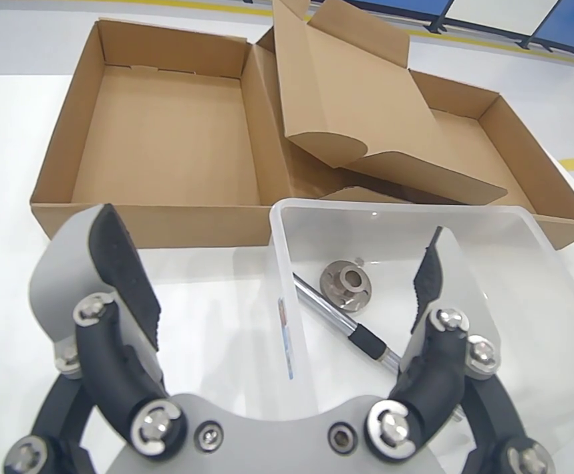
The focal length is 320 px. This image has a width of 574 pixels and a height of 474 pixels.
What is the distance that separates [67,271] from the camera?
3.00 inches

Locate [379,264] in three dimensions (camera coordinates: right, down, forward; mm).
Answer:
(113, 33, 405)

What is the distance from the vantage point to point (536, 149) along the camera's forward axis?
547mm

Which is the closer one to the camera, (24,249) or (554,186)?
(24,249)

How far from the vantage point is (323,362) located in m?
0.323

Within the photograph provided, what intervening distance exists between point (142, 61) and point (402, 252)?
0.459 metres

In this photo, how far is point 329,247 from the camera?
13.71 inches

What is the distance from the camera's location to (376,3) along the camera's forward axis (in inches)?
85.29

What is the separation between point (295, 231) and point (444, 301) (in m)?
0.216

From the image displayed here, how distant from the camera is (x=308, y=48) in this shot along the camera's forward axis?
1.401ft

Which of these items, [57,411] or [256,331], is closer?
[57,411]

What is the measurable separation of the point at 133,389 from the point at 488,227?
0.413 metres

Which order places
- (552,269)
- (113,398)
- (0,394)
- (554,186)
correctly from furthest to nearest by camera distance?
1. (554,186)
2. (552,269)
3. (0,394)
4. (113,398)

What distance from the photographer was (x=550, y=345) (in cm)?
34.2

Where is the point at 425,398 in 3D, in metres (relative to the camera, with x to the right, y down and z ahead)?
(0.030, 0.035, 0.073)

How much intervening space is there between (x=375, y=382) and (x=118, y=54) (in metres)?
0.542

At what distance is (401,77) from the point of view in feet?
1.740

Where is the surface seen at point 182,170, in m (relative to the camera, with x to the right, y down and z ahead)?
(-0.130, -0.084, 0.387)

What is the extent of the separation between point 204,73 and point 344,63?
8.63 inches

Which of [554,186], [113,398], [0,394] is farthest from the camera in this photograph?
[554,186]

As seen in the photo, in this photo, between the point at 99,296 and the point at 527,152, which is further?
the point at 527,152

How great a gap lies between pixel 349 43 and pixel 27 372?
0.600 m

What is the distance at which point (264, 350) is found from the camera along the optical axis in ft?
1.024
